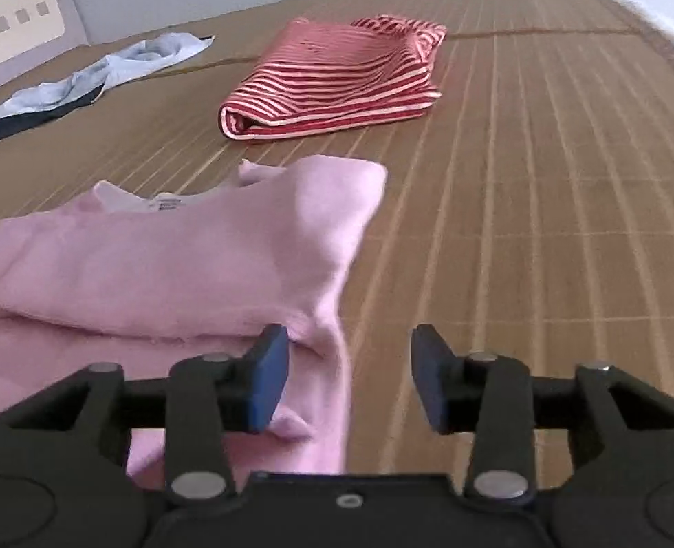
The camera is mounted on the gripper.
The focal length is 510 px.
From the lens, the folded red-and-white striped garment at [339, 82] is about 0.469 m away.
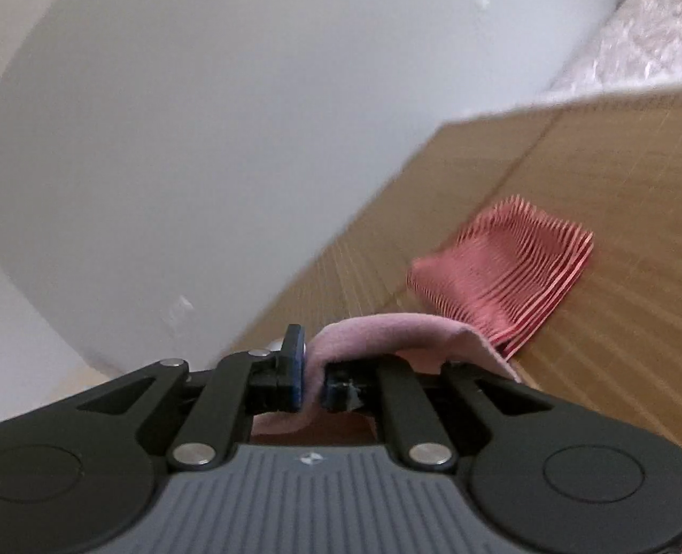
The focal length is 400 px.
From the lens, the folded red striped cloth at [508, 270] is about 0.513 m away.
